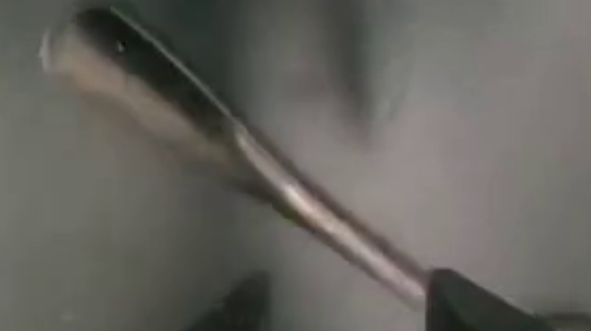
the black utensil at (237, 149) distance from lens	5.1 inches
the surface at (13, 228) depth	5.3 inches
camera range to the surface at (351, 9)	4.7 inches
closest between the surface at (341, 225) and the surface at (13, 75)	The surface at (13, 75)
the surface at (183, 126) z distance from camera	5.0 inches
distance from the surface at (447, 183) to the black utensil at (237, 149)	1.7 inches
